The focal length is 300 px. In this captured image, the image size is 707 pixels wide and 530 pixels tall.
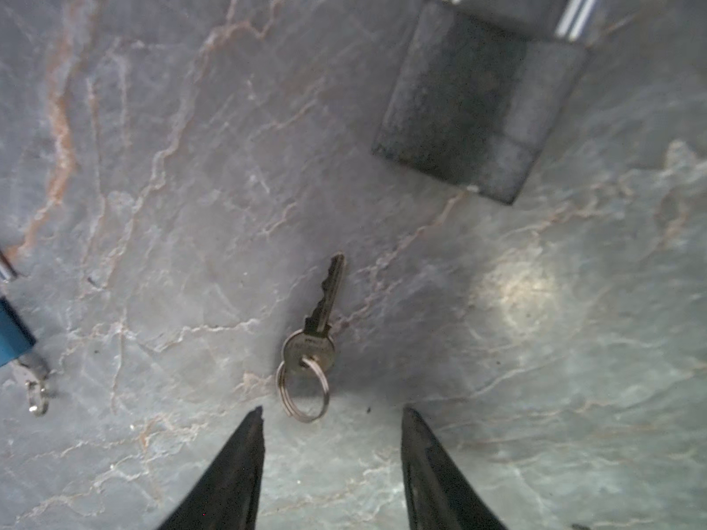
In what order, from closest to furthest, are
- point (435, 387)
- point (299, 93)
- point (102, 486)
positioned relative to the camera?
point (299, 93), point (435, 387), point (102, 486)

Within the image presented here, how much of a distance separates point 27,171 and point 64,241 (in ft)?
0.080

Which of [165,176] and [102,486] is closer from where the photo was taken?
[165,176]

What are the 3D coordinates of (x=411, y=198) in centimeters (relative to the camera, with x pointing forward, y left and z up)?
(7.7, -1.4, 1.6)

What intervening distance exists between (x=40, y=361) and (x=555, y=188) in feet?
0.658

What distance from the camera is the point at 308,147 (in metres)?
0.076

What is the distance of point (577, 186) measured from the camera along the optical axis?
0.070 m

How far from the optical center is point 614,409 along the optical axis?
0.282ft

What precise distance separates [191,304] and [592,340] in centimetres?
11.8

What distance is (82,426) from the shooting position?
13.3cm

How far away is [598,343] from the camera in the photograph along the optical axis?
0.265ft

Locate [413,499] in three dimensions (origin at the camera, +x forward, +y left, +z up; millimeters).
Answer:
(70, -13, -49)

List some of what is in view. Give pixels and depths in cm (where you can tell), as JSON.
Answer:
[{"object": "dark padlock", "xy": [478, 105]}, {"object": "silver key", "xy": [320, 316], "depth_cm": 9.1}]

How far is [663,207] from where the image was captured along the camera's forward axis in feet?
0.226

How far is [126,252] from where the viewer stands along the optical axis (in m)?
0.097

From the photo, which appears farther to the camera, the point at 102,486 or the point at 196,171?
the point at 102,486

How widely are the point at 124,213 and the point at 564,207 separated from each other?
12.5 centimetres

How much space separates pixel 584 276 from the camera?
0.076 metres
